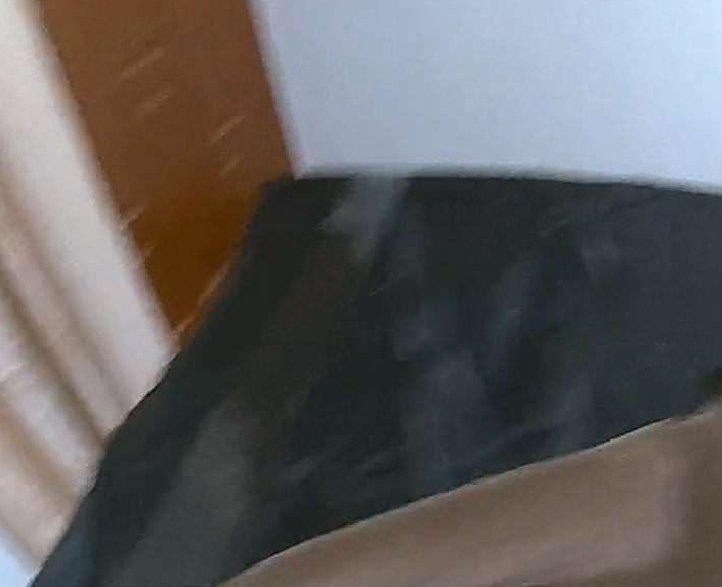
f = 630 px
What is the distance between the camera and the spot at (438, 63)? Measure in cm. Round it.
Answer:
I'd estimate 153 centimeters.
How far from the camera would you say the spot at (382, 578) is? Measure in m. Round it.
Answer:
Looks like 0.19 meters.
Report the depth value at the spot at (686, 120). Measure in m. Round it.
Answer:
Approximately 1.40 meters.
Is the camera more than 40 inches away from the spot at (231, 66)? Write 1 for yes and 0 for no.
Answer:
1
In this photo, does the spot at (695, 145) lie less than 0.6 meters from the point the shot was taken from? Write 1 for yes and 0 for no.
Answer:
0
